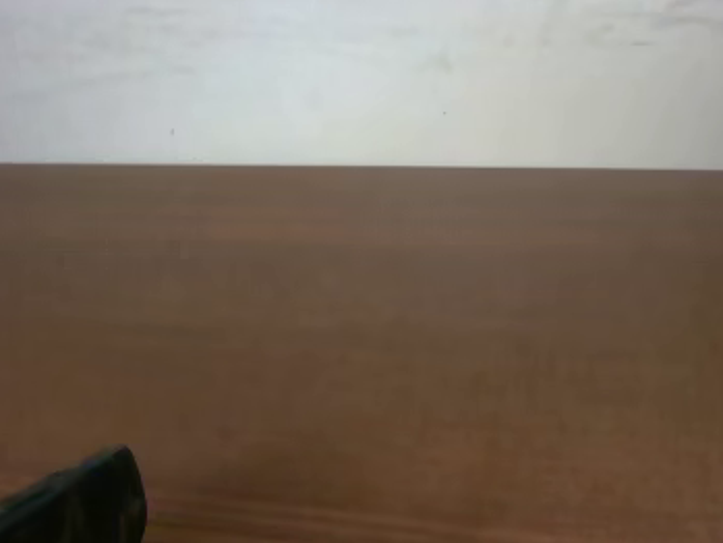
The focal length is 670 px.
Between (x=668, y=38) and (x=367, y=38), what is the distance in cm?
25.5

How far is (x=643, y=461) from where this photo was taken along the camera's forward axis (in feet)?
0.999

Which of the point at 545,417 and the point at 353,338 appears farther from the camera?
the point at 353,338

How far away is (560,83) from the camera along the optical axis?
561 mm

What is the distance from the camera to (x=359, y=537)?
0.294 m

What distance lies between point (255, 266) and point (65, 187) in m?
0.271

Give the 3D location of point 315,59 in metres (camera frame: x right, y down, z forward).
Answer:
(-0.038, -0.189, 0.605)

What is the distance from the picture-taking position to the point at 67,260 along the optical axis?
546 millimetres

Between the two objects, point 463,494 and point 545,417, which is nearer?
point 463,494

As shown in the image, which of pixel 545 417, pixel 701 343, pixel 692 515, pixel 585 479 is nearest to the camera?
pixel 692 515

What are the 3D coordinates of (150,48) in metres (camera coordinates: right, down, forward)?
(-0.187, -0.203, 0.639)

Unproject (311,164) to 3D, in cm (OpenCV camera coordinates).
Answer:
(-4.5, -10.3, 66.2)

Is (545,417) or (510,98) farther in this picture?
(510,98)

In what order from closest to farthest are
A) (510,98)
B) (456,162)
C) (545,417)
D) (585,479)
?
(585,479) → (545,417) → (510,98) → (456,162)

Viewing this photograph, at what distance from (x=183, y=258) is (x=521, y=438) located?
30.5cm

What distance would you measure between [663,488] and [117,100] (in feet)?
1.943

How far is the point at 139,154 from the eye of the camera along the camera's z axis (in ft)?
2.305

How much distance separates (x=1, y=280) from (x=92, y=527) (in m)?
0.494

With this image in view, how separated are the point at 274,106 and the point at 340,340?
30.3 cm

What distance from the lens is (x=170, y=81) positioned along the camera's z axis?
652 millimetres

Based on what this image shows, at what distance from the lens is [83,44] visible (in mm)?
653

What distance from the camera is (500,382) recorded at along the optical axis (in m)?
0.366

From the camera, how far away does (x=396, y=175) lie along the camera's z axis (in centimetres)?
62.1
